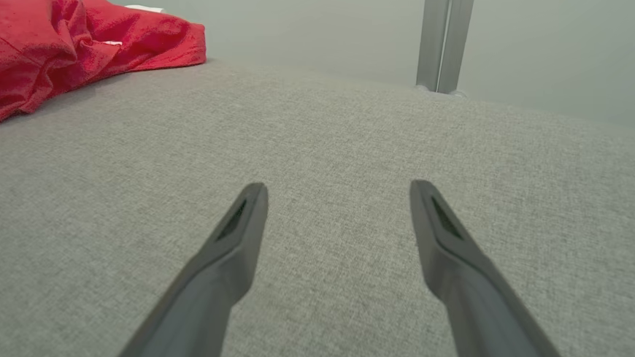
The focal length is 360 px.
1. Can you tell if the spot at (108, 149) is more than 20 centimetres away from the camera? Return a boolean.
true
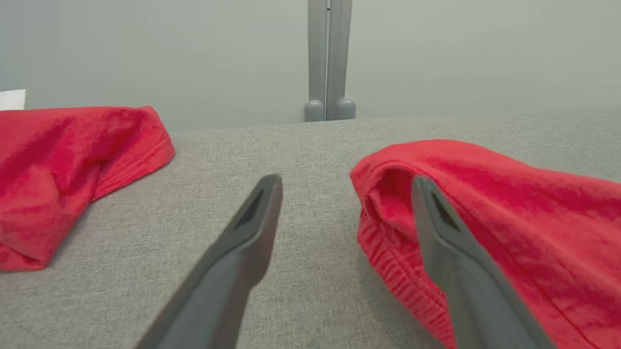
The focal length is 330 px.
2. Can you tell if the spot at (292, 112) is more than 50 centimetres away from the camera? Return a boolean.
true
